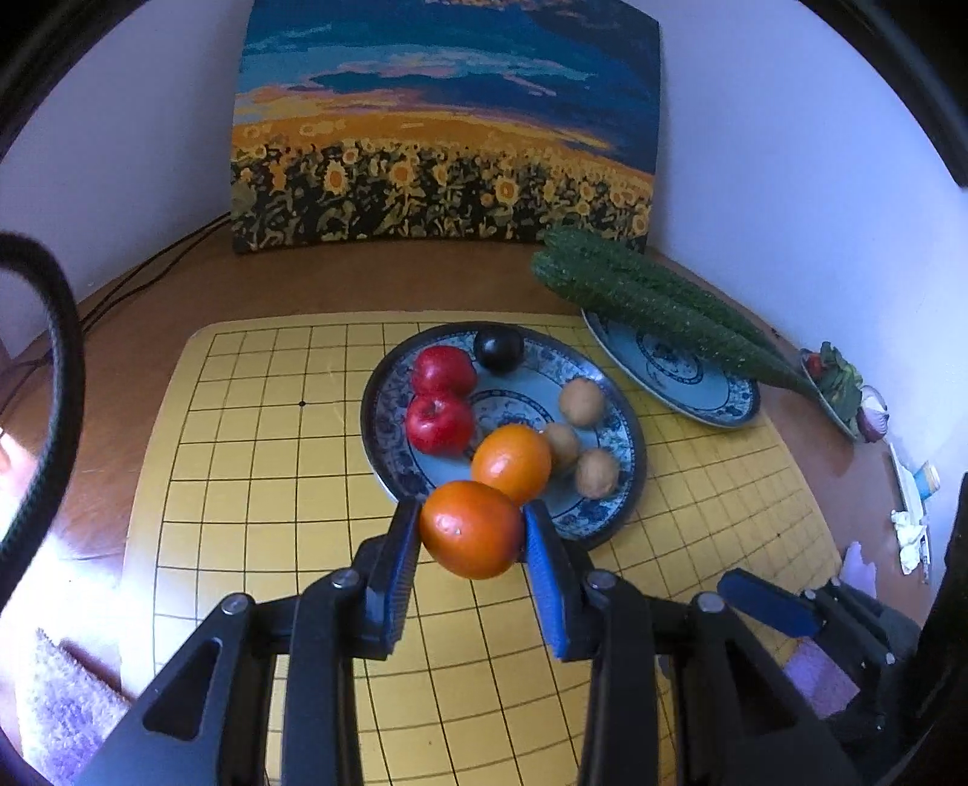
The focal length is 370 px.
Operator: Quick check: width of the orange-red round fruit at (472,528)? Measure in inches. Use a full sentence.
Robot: The real width of the orange-red round fruit at (472,528) is roughly 1.3 inches.
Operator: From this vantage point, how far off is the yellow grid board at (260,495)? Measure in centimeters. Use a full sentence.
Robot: In this image, the depth of the yellow grid board at (260,495) is roughly 14.5 centimeters.
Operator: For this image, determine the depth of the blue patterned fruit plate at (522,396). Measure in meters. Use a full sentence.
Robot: In this image, the depth of the blue patterned fruit plate at (522,396) is roughly 0.207 meters.
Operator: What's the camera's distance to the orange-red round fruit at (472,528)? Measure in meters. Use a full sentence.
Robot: The camera is separated from the orange-red round fruit at (472,528) by 0.102 meters.
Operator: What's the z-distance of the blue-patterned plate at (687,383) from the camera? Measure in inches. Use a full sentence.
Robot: The estimated depth of the blue-patterned plate at (687,383) from the camera is 9.8 inches.
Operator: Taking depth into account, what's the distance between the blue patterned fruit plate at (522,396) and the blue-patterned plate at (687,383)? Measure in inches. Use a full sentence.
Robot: The vector from the blue patterned fruit plate at (522,396) to the blue-patterned plate at (687,383) has a length of 5.7 inches.
